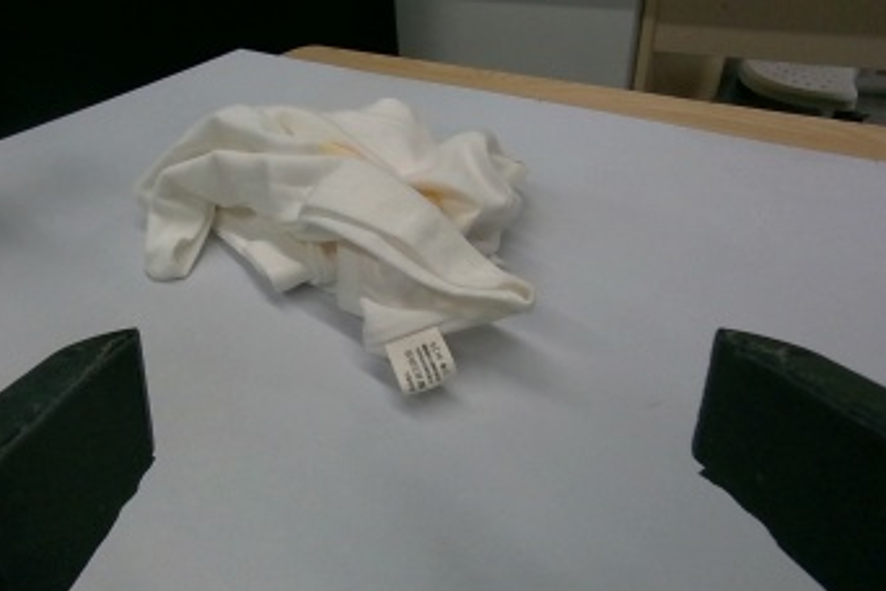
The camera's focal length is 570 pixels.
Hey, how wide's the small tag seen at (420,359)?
Roughly 22 millimetres

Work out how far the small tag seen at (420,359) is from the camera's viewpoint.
Roughly 206 millimetres

